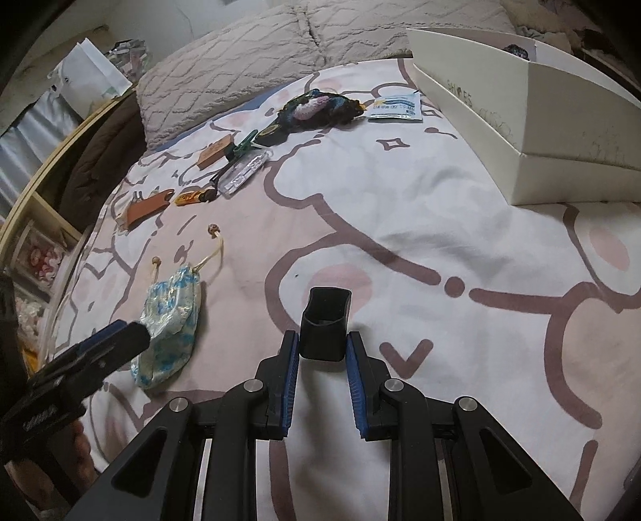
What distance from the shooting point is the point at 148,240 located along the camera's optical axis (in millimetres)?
302

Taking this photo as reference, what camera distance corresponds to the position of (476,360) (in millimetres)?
104

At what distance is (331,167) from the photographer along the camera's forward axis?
0.23 m

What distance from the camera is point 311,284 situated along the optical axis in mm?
165

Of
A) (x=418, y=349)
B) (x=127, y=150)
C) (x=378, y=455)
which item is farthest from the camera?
(x=127, y=150)

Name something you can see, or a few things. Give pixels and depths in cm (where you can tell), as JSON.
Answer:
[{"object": "small blue-and-white sachet", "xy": [395, 108], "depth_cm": 25.1}, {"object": "white shoe box", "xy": [521, 116]}, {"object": "pouch", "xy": [170, 316], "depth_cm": 15.7}]

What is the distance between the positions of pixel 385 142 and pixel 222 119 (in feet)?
1.43

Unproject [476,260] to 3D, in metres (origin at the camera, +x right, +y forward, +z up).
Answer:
(0.093, 0.130, 0.009)

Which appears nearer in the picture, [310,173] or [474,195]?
[474,195]

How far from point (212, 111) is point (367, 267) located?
2.423 ft

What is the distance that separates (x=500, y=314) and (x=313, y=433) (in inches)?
4.73

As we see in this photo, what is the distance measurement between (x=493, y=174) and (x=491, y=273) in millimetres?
104

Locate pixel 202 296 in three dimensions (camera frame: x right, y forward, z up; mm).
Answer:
(-103, 194, -18)

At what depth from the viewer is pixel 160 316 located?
0.16m

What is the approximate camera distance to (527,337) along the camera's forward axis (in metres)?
0.10

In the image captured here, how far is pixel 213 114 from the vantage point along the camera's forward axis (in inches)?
22.82

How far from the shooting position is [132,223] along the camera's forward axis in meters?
0.35

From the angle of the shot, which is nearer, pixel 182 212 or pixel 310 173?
pixel 310 173
